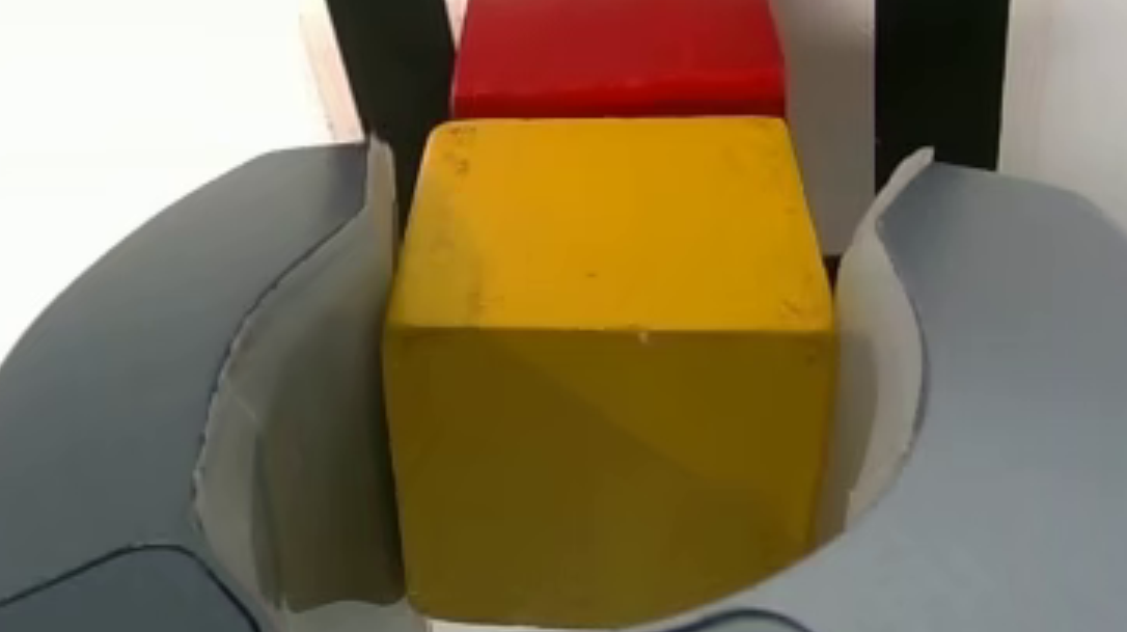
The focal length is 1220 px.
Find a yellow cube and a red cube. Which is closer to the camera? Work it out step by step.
Yellow cube: pixel (608, 328), depth ≈ 10.6 cm
Red cube: pixel (636, 26), depth ≈ 15.2 cm
Comparison: 10.6 < 15.2
Answer: yellow cube
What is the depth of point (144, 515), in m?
0.077
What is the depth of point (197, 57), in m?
0.195
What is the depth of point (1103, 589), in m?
0.062
